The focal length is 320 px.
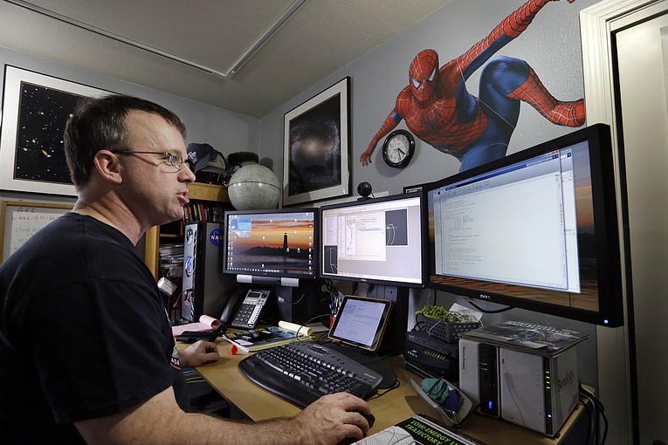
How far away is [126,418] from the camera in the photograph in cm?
51

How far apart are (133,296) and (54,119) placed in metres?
2.31

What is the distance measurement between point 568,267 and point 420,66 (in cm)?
138

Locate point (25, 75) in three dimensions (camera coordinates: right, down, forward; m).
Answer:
(-1.98, -0.95, 2.05)

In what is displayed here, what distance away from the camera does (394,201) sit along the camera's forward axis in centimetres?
125

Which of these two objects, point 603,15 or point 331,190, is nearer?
point 603,15

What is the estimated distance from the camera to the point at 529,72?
1290 millimetres

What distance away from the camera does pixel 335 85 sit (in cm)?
221

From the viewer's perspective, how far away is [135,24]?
179 centimetres

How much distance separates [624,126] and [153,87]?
113 inches

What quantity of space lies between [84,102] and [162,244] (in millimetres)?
1625

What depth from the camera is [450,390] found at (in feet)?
2.45

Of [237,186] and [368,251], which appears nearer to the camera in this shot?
[368,251]

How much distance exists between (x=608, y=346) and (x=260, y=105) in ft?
8.94

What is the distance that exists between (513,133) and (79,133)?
4.83 ft

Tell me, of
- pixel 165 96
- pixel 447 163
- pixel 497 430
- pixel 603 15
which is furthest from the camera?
pixel 165 96

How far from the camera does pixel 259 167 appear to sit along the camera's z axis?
2297 mm

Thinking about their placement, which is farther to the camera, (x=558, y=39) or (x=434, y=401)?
(x=558, y=39)

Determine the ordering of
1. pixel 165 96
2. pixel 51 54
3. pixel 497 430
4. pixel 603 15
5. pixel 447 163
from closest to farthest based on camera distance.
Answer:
pixel 497 430
pixel 603 15
pixel 447 163
pixel 51 54
pixel 165 96

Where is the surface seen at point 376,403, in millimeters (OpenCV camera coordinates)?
(110, 467, 825)

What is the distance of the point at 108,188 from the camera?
78 centimetres

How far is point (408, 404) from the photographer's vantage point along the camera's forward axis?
0.83 m

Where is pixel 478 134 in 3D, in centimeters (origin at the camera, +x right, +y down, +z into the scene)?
(63, -38, 142)
